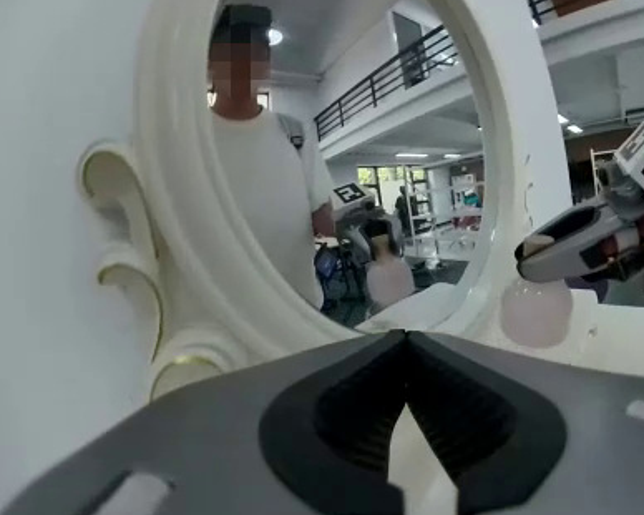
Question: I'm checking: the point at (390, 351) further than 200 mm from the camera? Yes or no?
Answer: No.

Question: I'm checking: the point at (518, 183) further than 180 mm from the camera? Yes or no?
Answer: Yes.

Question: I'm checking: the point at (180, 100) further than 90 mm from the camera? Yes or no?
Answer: Yes.

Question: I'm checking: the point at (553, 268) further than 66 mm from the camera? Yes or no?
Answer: Yes.

